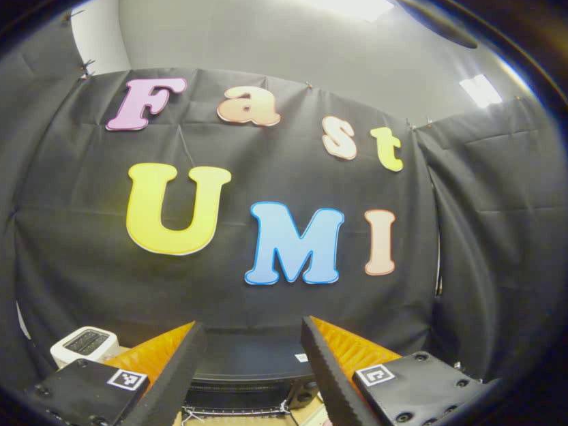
Q: what is distance of the spot at pixel column 192, row 235 to the camera
[inches] Digits only.
A: 25.6
Q: how much deeper in the frame is the spot at pixel column 153, row 308 than the spot at pixel column 137, row 373
[inches] Digits only.
A: 20.0
Q: What's the camera's distance to the spot at pixel column 221, row 197? [inches] Digits only.
A: 28.3
